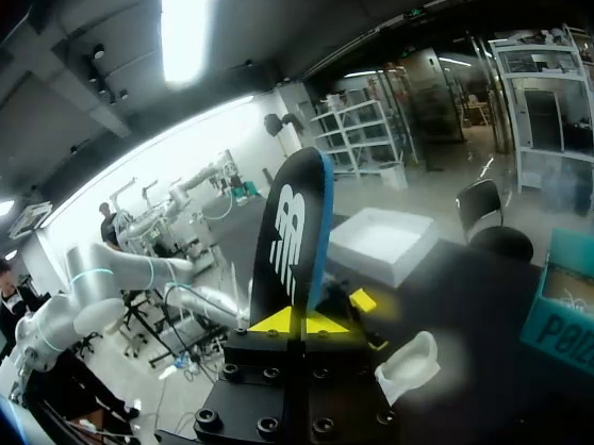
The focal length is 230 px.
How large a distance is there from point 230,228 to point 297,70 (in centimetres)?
438.6

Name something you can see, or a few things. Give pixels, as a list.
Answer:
- insole [294, 224]

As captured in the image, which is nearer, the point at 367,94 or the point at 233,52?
the point at 233,52

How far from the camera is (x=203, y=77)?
371.5 centimetres

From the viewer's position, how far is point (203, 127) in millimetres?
4265

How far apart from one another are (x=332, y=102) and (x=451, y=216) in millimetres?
3088

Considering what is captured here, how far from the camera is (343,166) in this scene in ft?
16.135

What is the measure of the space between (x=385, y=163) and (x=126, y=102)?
482.8cm

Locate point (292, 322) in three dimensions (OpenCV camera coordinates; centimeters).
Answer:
(-0.2, 4.5, 9.5)

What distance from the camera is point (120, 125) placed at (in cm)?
295.9

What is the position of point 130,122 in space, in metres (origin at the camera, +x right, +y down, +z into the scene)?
(-3.564, -2.136, 3.477)

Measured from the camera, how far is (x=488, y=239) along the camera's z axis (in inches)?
32.77

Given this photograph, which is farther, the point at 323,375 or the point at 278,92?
the point at 278,92

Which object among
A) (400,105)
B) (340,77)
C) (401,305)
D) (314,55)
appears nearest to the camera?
(401,305)

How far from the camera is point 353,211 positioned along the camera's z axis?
10.486 ft

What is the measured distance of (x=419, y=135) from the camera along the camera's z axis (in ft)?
10.730

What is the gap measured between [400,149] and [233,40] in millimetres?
3398

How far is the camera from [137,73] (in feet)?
7.419
